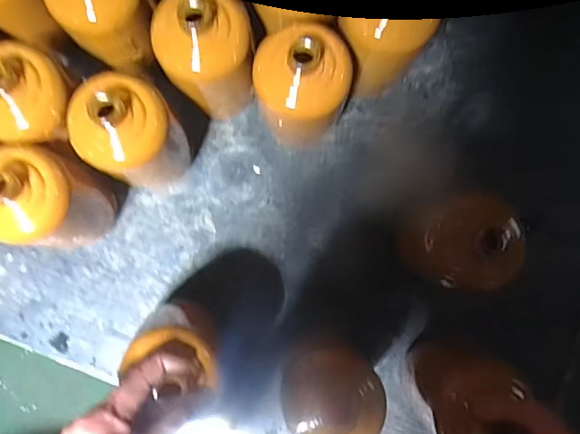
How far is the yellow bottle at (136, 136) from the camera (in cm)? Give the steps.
Edge pixels: (67, 131), (184, 131)
Physical size: about 10.8 cm
Size in pixels = 184 - 67 = 117 px
Focal length: about 550 px
Depth = focal length * physical size / size in pixels = 550 * 10.8 / 117 = 50.8 cm
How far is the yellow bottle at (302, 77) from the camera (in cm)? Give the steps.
Edge pixels: (302, 23), (302, 144)
Physical size: about 11.3 cm
Size in pixels = 144 - 23 = 121 px
Depth = focal length * physical size / size in pixels = 550 * 11.3 / 121 = 51.4 cm
